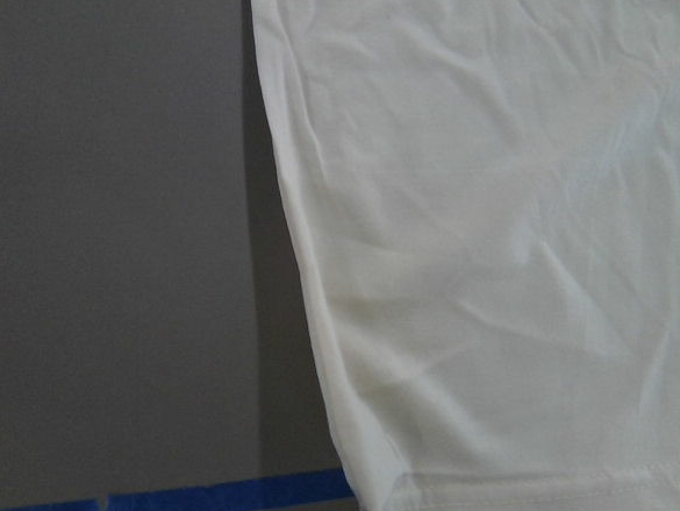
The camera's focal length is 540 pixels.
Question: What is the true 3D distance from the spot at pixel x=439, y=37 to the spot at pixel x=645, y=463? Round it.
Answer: Estimated: 0.19 m.

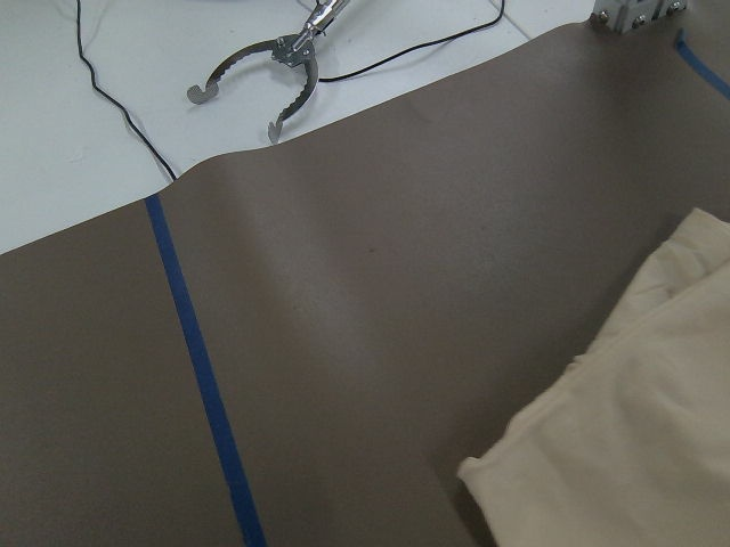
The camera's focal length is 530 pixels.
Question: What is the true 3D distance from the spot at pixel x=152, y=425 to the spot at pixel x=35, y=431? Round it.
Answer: Estimated: 0.07 m.

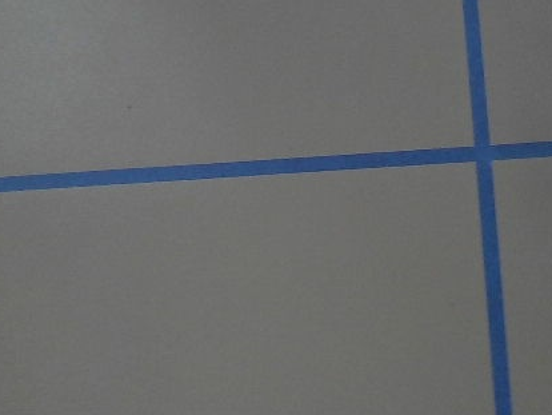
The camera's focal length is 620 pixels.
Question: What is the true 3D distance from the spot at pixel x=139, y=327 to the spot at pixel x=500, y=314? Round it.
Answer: Estimated: 0.22 m.

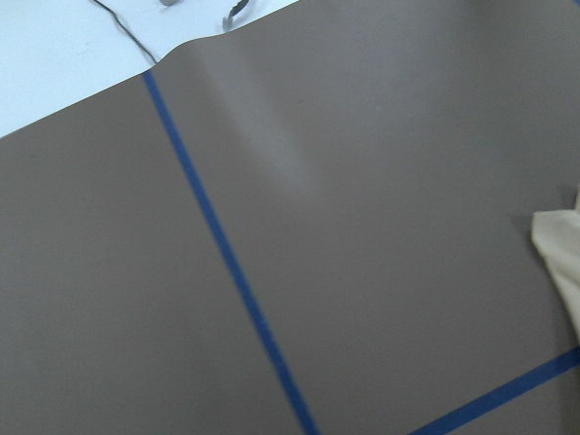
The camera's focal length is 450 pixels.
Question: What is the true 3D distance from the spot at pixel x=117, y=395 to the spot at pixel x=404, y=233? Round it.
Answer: Estimated: 0.25 m.

